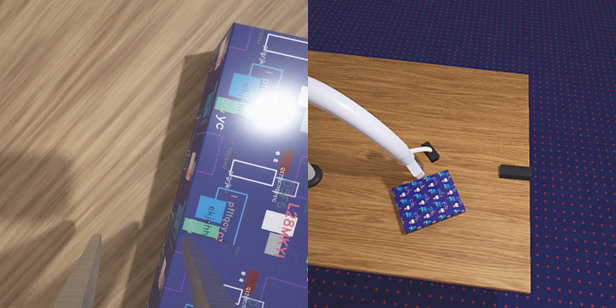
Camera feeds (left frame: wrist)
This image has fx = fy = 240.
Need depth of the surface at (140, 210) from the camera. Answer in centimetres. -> 13.1
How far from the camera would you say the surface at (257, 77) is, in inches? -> 3.9
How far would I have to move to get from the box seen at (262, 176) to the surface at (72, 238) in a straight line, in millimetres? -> 100
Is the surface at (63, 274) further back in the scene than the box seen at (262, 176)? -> yep
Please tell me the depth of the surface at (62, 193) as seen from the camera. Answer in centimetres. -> 13.0
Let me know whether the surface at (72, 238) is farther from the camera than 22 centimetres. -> nope
